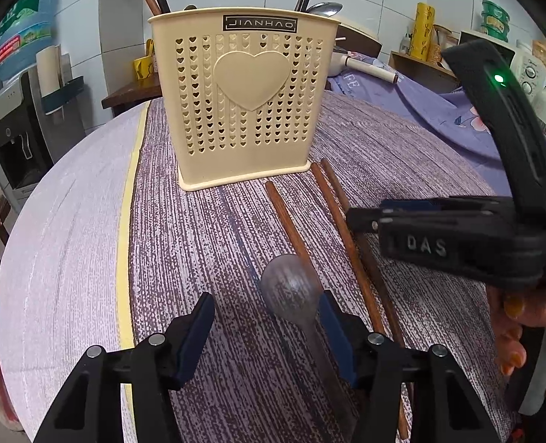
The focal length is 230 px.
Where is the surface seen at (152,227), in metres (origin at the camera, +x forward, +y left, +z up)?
(0.165, 0.096, -0.004)

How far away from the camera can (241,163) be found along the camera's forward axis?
200 mm

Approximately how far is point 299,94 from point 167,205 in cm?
14.7

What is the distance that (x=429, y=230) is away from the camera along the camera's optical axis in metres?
0.074

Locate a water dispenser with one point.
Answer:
[19, 146]

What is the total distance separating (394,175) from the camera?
0.798ft

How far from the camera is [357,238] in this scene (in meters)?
0.170

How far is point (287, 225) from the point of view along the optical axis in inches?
6.79

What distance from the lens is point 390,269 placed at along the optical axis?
0.152m

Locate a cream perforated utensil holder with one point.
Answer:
(245, 98)

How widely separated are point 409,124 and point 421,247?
0.483m

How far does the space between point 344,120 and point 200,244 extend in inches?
12.75

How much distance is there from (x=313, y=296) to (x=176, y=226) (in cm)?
11.4

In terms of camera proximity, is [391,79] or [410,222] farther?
[391,79]

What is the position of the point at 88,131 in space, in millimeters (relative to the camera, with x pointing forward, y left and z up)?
(659, 755, 393)

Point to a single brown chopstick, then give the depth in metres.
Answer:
(286,223), 0.174 metres

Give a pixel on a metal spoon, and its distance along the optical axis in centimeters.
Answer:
(291, 286), 12.4 centimeters

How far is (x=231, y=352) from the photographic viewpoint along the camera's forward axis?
0.352ft

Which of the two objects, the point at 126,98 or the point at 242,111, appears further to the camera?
the point at 126,98

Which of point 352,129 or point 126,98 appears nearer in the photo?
point 352,129

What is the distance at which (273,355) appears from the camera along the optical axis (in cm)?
10.8
